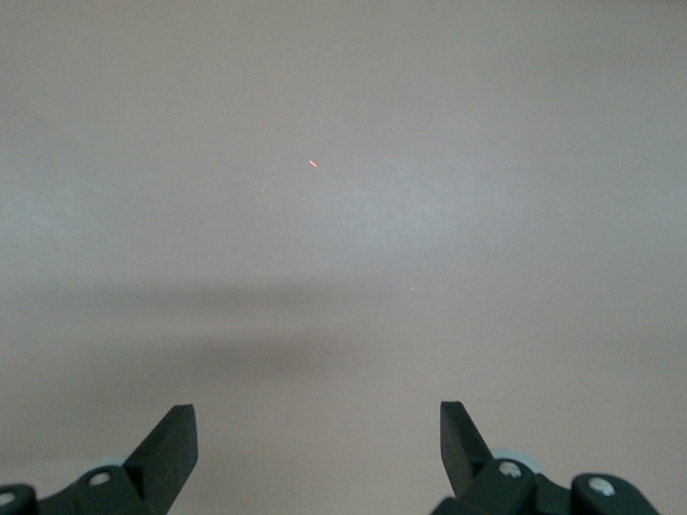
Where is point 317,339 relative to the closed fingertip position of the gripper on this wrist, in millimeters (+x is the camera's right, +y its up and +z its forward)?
(-25, -39, 349)

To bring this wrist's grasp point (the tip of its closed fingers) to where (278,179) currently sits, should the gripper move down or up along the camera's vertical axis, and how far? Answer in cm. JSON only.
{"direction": "up", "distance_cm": 15.6}

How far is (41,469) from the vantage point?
512 millimetres

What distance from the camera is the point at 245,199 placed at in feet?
1.652

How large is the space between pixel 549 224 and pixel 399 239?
18.7 cm

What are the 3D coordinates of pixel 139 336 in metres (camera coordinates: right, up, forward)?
(-0.255, -0.095, 0.508)

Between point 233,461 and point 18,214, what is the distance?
1.317 feet

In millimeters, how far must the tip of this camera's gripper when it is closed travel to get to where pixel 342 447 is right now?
398

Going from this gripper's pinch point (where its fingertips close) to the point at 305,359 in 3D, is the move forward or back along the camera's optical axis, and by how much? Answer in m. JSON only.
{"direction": "forward", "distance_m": 0.350}

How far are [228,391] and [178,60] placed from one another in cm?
40.7

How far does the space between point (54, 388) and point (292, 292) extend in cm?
31.9

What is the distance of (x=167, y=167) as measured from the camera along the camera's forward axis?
500 mm

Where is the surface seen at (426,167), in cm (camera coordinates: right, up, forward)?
(9.8, 11.1, 50.6)

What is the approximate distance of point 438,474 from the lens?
1.719 ft

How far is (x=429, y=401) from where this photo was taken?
519mm

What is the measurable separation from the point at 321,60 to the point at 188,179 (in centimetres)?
21.6

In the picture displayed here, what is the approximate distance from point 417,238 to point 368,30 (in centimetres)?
25.8

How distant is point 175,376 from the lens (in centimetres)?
51.1

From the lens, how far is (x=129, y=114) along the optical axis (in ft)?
1.628

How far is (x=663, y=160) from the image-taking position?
512 millimetres

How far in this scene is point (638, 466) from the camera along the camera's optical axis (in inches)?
20.84

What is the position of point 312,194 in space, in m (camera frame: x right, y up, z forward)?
(-0.040, 0.078, 0.505)
